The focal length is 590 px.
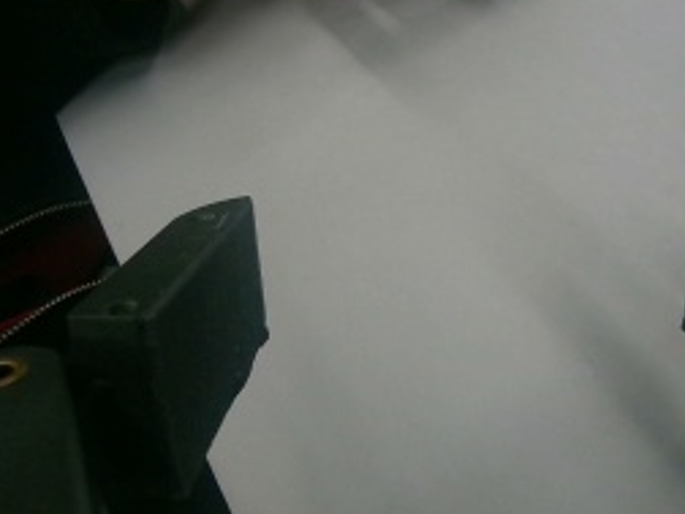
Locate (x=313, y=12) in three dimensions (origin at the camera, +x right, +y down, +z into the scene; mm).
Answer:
(-12, -107, 259)

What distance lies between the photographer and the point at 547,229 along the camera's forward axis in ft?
0.536

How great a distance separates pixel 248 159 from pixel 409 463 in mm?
136

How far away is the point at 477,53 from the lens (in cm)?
20.4

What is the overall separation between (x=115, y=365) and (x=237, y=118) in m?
0.194

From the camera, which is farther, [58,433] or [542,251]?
[542,251]

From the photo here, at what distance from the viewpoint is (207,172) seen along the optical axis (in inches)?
9.76

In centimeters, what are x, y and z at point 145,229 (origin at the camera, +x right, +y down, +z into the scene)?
(-7.7, -1.1, 25.2)

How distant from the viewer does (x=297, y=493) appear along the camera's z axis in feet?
0.558

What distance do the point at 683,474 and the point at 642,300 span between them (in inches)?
1.66

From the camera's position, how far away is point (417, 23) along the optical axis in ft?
0.741

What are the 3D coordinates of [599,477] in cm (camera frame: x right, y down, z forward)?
(6.0, 5.2, 13.1)

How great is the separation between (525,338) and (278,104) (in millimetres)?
144

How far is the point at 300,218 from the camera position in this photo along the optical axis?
0.213 m

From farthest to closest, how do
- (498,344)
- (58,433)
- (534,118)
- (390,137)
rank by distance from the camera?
(390,137), (534,118), (498,344), (58,433)

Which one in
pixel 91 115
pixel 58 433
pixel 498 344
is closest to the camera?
pixel 58 433

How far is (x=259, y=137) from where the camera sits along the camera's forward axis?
24.1 cm

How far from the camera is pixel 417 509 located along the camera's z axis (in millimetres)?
151

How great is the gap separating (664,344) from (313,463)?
0.100m

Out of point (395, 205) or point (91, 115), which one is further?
point (91, 115)

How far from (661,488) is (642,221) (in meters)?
0.068

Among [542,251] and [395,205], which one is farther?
[395,205]

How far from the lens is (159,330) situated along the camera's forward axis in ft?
0.237
